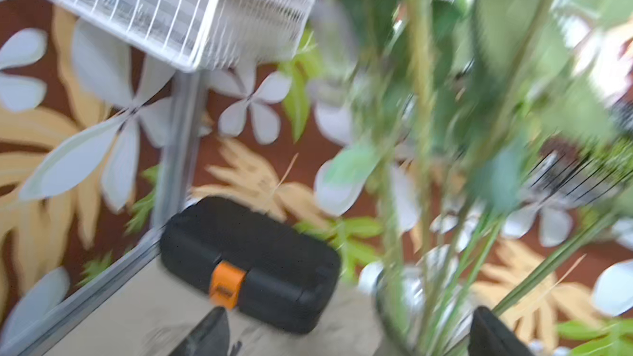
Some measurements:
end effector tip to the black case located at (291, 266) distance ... 36.4 cm
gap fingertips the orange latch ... 36.1 cm
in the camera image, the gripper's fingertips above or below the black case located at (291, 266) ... below
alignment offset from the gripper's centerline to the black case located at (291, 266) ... left 8.1 cm, then down 24.6 cm
